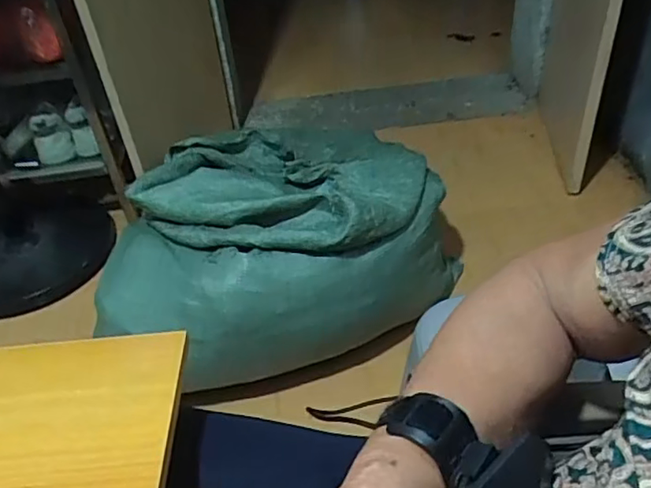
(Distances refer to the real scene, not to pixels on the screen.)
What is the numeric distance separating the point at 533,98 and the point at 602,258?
1.704 meters

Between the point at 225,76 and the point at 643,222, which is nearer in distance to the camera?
the point at 643,222

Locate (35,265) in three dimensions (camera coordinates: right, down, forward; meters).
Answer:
(-0.700, 0.051, 1.383)

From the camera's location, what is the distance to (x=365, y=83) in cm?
210.1

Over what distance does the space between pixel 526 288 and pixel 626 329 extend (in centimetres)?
6.4

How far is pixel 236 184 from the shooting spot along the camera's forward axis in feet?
3.259

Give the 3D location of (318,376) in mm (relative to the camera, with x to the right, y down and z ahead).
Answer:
(-13, 248, 1084)

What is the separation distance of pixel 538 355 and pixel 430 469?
10.6 cm

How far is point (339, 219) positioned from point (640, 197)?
1.007m

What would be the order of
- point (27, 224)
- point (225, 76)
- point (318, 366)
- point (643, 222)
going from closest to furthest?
1. point (643, 222)
2. point (318, 366)
3. point (27, 224)
4. point (225, 76)

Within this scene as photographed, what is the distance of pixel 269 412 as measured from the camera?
3.533 ft

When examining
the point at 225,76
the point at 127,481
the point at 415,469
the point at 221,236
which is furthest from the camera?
the point at 225,76

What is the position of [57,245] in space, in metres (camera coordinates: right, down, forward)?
(-0.660, 0.004, 1.414)

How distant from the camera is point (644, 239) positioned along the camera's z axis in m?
0.314

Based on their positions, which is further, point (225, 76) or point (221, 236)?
point (225, 76)

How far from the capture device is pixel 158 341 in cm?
50.0

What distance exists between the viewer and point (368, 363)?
1119mm

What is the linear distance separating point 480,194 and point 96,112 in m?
0.966

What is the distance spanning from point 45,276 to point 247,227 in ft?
2.338

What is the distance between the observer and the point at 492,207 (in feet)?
4.706

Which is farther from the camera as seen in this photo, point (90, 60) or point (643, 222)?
point (90, 60)

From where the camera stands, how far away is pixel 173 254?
98.4cm

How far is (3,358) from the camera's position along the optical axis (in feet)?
1.622
